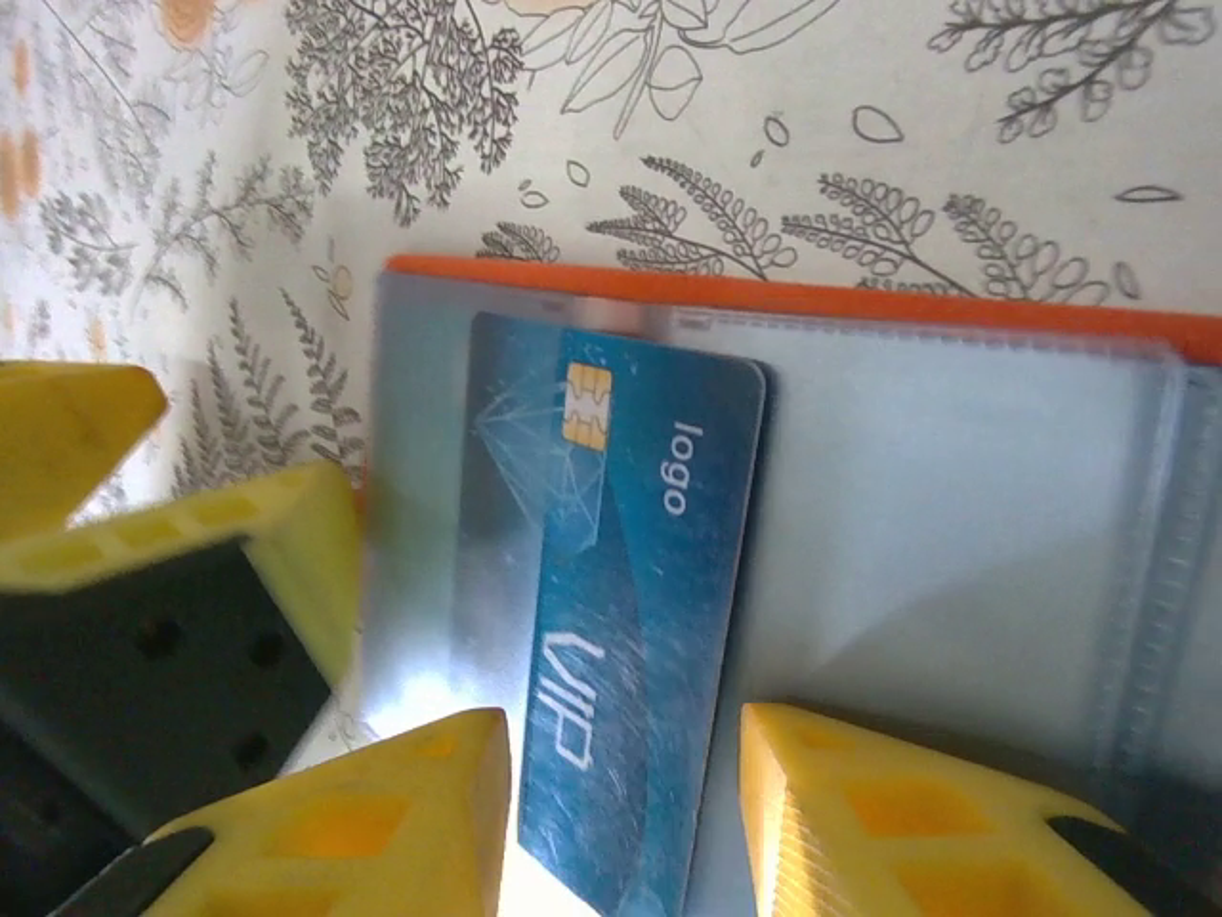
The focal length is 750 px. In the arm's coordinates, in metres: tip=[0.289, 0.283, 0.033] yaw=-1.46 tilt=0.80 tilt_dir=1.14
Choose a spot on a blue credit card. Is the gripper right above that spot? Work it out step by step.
Blue credit card: at (631, 554)
Spot straight below the gripper: (684, 711)
Error right in the picture ≈ -0.008 m
Error up in the picture ≈ 0.021 m
Picture right, in the arm's axes = (cos(yaw), sin(yaw)) = (cos(-1.46), sin(-1.46)) = (0.111, -0.994)
Picture up, in the arm's axes = (-sin(yaw), cos(yaw)) = (0.994, 0.111)
Move = error right · picture right + error up · picture up = -0.008 · (0.111, -0.994) + 0.021 · (0.994, 0.111) = (0.020, 0.010) m
Goal = tip + move = (0.289, 0.283) + (0.020, 0.010) = (0.309, 0.293) m
Distance to move = √(0.020² + 0.010²) = 0.022 m
Lined up (within 0.02 m)? 0.022 ≥ 0.02, so no
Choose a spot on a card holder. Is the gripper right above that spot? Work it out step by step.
Card holder: at (860, 306)
Spot straight below the gripper: (684, 711)
Error right in the picture ≈ 0.023 m
Error up in the picture ≈ 0.053 m
Picture right, in the arm's axes = (cos(yaw), sin(yaw)) = (cos(-1.46), sin(-1.46)) = (0.111, -0.994)
Picture up, in the arm's axes = (-sin(yaw), cos(yaw)) = (0.994, 0.111)
Move = error right · picture right + error up · picture up = 0.023 · (0.111, -0.994) + 0.053 · (0.994, 0.111) = (0.055, -0.017) m
Goal = tip + move = (0.289, 0.283) + (0.055, -0.017) = (0.344, 0.266) m
Distance to move = √(0.055² + (-0.017)²) = 0.058 m
Lined up (within 0.02 m)? 0.058 ≥ 0.02, so no
